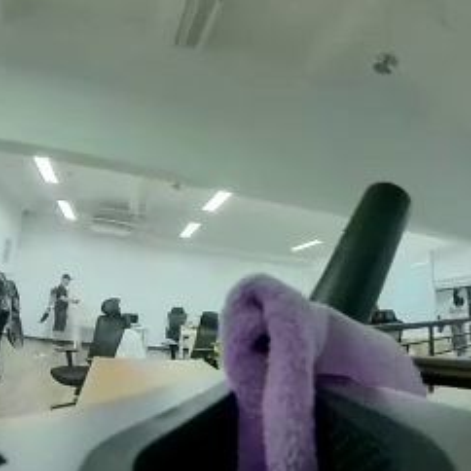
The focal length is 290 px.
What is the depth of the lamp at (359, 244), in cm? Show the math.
Physical size ≈ 4.0 cm
Edge pixels: (341, 236), (392, 261)
Apparent size = √((392 - 341)² + (261 - 236)²) = 57 px
Depth = focal length × physical size / apparent size = 290 × 4.0 / 57 = 20.4 cm
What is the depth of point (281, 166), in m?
2.57
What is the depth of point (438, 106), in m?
2.86
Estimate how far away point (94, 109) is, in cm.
190.1
